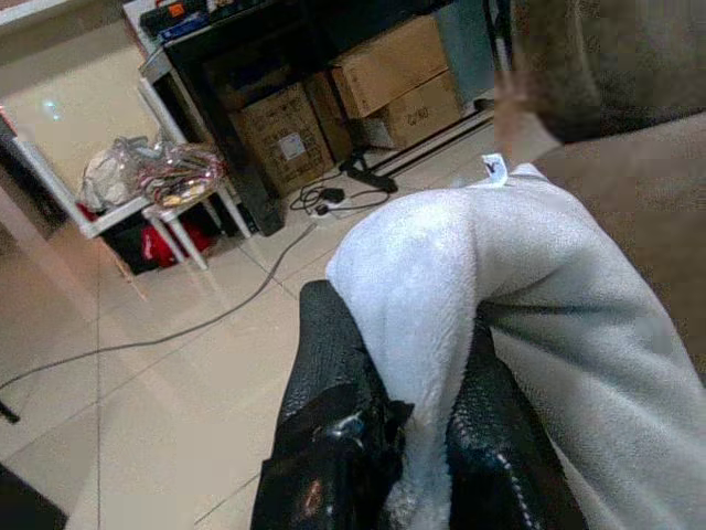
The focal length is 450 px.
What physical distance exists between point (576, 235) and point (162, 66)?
5.490 feet

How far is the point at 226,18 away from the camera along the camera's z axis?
140.3 centimetres

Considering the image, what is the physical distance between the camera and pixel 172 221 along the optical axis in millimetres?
1543

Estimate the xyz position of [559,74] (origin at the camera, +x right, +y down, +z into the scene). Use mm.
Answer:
(204, -187, 451)

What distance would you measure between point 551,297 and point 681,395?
3.5cm

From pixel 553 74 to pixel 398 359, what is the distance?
0.482 meters

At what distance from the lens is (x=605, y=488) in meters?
0.083

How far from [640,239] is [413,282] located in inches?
10.90

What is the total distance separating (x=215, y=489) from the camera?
806 mm

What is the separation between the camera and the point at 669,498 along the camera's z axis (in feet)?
0.278

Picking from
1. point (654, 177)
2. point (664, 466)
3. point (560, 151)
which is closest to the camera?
point (664, 466)

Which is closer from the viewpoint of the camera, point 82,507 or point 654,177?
point 654,177

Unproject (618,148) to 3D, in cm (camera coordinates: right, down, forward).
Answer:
(22.1, -9.5, 37.9)

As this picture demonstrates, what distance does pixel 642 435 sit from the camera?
0.278 feet

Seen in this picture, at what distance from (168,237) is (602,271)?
5.964ft

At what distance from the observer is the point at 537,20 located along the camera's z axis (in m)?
0.440

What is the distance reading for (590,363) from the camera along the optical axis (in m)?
0.090

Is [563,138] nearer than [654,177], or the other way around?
[654,177]

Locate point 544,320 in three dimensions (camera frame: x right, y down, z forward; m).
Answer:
(0.039, 0.012, 0.092)

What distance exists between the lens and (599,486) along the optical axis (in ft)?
0.274

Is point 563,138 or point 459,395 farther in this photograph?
point 563,138

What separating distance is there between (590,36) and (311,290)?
45.2cm

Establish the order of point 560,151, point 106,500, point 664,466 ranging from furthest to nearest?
point 106,500, point 560,151, point 664,466
